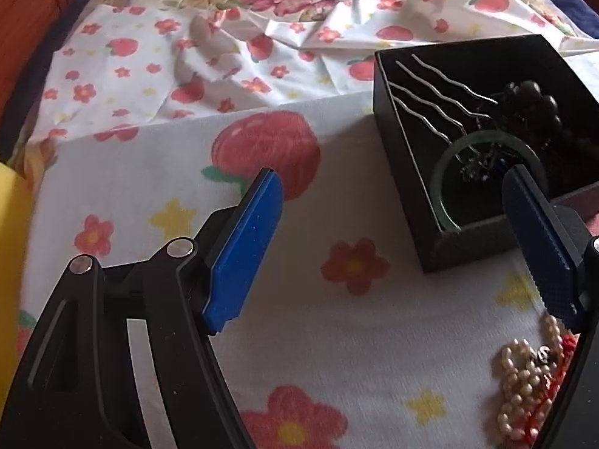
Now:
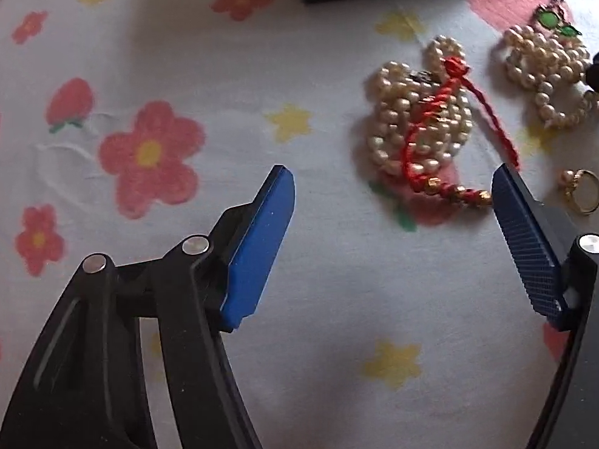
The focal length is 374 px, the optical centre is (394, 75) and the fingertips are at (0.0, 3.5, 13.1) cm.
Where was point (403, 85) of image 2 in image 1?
[528, 373]
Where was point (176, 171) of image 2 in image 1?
out of view
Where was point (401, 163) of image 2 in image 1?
[523, 430]
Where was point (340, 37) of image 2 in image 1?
[463, 314]
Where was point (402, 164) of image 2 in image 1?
[524, 430]
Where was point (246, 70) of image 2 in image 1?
[376, 356]
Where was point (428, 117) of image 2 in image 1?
[547, 396]
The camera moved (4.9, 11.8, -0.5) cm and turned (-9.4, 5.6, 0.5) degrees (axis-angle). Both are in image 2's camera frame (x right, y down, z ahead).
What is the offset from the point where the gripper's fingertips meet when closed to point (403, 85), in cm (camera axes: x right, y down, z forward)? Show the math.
In image 1: (528, 373)
Lens distortion: too large to triangulate
Estimated depth ≈ 16.4 cm
Right of the camera = (x - centre x) * depth / focal length = (403 - 394) * 16.4 / 374 = 0.4 cm
Down from the camera = (y - centre y) * depth / focal length = (85 - 75) * 16.4 / 374 = 0.4 cm
From the fingertips = (right, down, depth) - fingertips = (0.4, 0.4, 16.4) - (0.0, 3.5, 13.1) = (0.4, -3.1, 3.3) cm
Between the fingers? no
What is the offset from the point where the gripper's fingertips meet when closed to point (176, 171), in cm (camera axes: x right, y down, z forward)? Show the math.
In image 1: out of view, so can't triangulate
Estimated depth ≈ 13.4 cm
Right of the camera ≈ -9.1 cm
Down from the camera ≈ 4.0 cm
From the fingertips = (right, down, depth) - fingertips = (-9.1, 4.0, 13.4) - (0.0, 3.5, 13.1) = (-9.1, 0.5, 0.3) cm
Between the fingers? no
